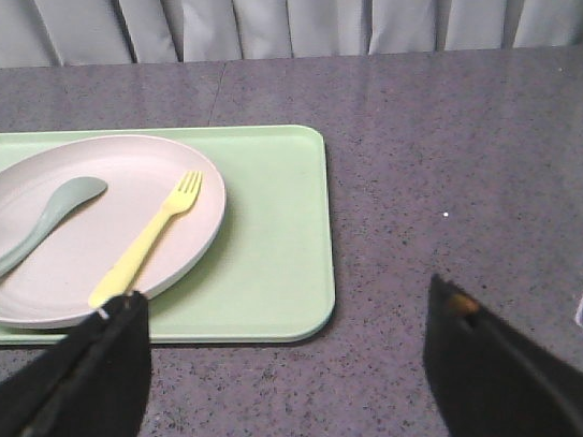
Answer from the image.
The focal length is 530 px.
[request] Operator check: the grey-green spoon at (77, 190) left or right of TCP?
A: left B: right
[reply] A
[request] Going 40 cm along the direction the fingers point: short of the tray at (261, 285) still?
A: Yes B: No
[reply] B
[request] Is the target, the tray at (261, 285), left or right of where the fingers are?
A: right B: left
[reply] B
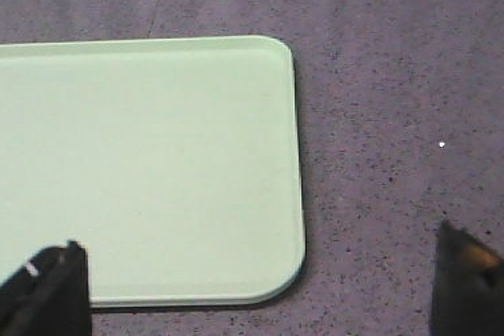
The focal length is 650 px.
[request] Operator check: the tray at (148, 151) left or right of TCP?
A: right B: left
[reply] B
[request] Going 14 cm along the direction the fingers point: short of the tray at (148, 151) still?
A: No B: Yes
[reply] B
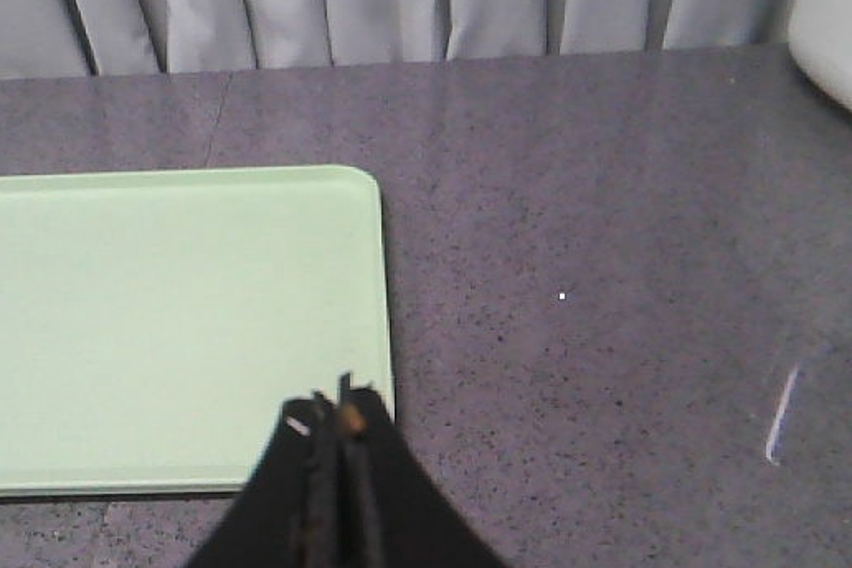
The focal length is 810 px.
[request] Operator check: the tray at (65, 332) left or right of TCP?
A: right B: left
[reply] B
[request] Going 64 cm along the direction the fingers point: short of the tray at (65, 332) still?
A: Yes B: No
[reply] B
